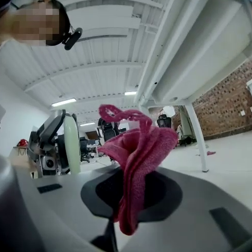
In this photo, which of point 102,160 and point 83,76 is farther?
point 102,160

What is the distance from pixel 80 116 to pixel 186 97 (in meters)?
5.980

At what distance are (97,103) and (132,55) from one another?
307.4cm

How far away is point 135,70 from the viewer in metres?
2.520

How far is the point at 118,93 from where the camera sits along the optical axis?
12.172 ft

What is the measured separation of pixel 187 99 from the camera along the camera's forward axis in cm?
59.7

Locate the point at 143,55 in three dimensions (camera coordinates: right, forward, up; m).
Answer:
(0.511, 1.917, 2.267)

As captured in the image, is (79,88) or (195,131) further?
(79,88)

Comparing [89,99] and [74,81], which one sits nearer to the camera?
[74,81]

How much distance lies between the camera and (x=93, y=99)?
3.586m

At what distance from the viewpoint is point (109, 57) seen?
1874mm

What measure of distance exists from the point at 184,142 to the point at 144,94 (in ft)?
7.753

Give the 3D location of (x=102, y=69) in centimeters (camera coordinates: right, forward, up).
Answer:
(-84.5, 226.5, 191.8)

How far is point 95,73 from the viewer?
2366 millimetres

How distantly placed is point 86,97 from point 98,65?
6.267 ft

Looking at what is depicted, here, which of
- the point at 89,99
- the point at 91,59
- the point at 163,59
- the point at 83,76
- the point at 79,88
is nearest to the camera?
the point at 163,59

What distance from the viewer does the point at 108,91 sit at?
343.4 centimetres

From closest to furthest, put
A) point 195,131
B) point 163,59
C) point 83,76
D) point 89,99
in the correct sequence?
point 163,59 < point 195,131 < point 83,76 < point 89,99

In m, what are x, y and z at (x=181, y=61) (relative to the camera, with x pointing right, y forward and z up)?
(0.194, 0.186, 0.232)

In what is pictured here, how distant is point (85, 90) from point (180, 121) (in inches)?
162.16

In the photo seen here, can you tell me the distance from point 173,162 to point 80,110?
5.256 m

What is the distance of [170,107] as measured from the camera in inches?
93.85

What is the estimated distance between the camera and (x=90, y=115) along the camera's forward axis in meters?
5.371
